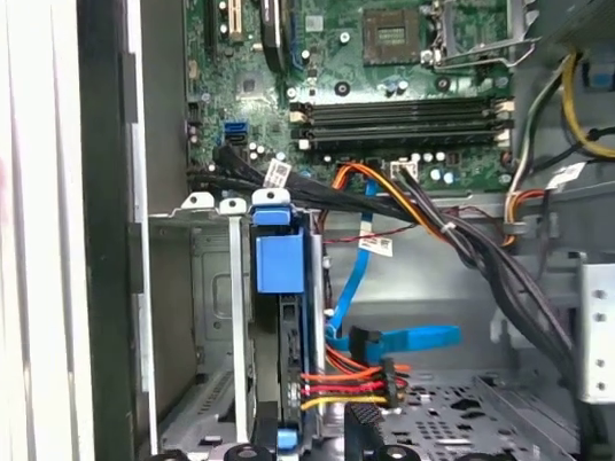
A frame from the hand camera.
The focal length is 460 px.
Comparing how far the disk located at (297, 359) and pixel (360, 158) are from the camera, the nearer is the disk located at (297, 359).
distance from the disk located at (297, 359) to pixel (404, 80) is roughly 229 millimeters
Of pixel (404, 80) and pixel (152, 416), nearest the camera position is pixel (152, 416).
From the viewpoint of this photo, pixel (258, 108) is 352 millimeters away.
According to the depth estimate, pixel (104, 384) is 193 millimeters from the camera.
